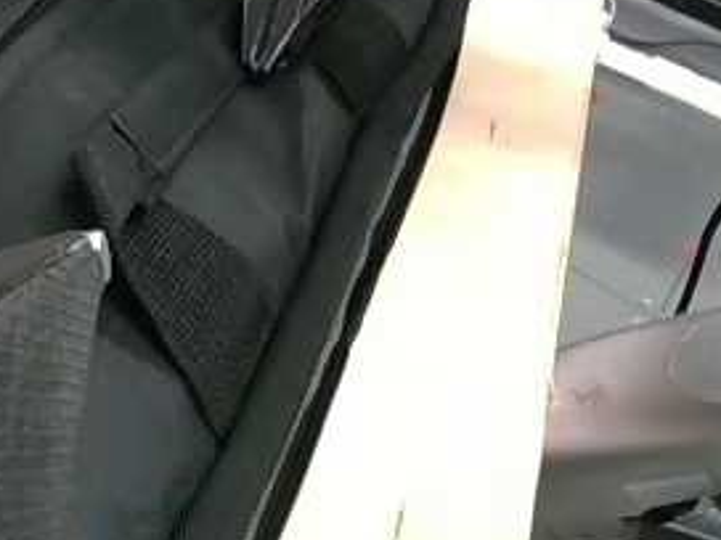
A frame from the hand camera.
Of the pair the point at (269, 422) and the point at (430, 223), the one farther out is the point at (430, 223).
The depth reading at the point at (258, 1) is 297mm.
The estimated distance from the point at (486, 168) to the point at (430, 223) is 33mm.
